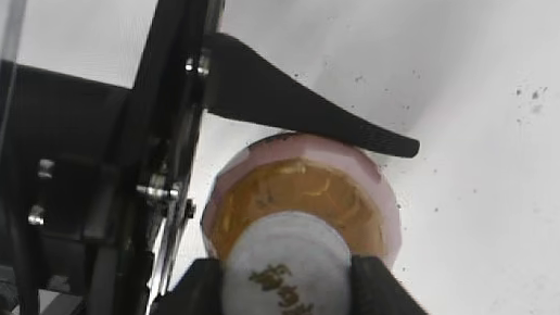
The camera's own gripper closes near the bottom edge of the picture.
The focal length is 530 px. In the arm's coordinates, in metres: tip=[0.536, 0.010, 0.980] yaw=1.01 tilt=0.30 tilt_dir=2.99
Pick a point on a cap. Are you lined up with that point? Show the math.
Cap: pixel (287, 299)
Where the gripper would land: (288, 300)
Error right in the picture ≈ 0.000 m
Error up in the picture ≈ 0.005 m
Picture right, in the arm's axes = (cos(yaw), sin(yaw)) = (cos(1.01), sin(1.01)) = (0.532, 0.847)
Picture up, in the arm's axes = (-sin(yaw), cos(yaw)) = (-0.847, 0.532)
Move = error right * picture right + error up * picture up = 0.000 * (0.532, 0.847) + 0.005 * (-0.847, 0.532) = (-0.004, 0.003) m
New position = tip + move = (0.536, 0.010) + (-0.004, 0.003) = (0.532, 0.013) m
Distance to move = sqrt((-0.004)^2 + 0.003^2) = 0.005 m
Lined up (within 0.02 m)? 0.005 < 0.02, so yes
